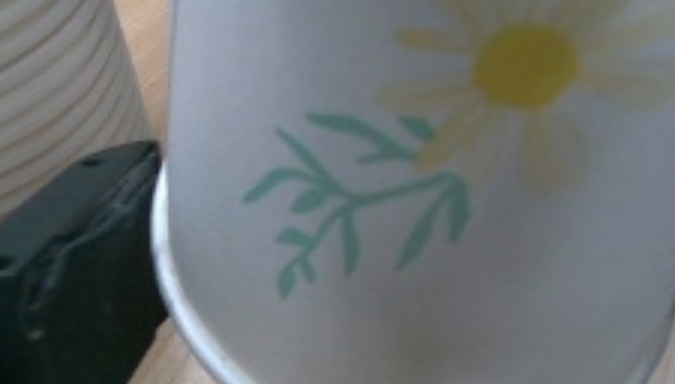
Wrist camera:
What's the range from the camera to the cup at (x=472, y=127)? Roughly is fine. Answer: The image puts the cup at (x=472, y=127) at a depth of 5 cm.
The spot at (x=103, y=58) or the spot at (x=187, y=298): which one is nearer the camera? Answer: Between the spot at (x=187, y=298) and the spot at (x=103, y=58), the nearer to the camera turns out to be the spot at (x=187, y=298).
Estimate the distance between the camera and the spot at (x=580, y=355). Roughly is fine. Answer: The spot at (x=580, y=355) is at a depth of 6 cm.
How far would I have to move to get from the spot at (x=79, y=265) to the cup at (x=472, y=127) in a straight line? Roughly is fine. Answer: A straight line from the spot at (x=79, y=265) to the cup at (x=472, y=127) would be 5 cm long.
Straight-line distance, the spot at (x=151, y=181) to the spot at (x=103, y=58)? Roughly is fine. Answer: The vector from the spot at (x=151, y=181) to the spot at (x=103, y=58) has a length of 6 cm.
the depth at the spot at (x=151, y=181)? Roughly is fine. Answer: The spot at (x=151, y=181) sits 9 cm from the camera.
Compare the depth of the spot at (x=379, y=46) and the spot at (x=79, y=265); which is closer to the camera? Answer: Of the two, the spot at (x=379, y=46) and the spot at (x=79, y=265), the one nearest the camera is the spot at (x=379, y=46).
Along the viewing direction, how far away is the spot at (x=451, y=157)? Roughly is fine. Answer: Judging by eye, the spot at (x=451, y=157) is 5 cm from the camera.
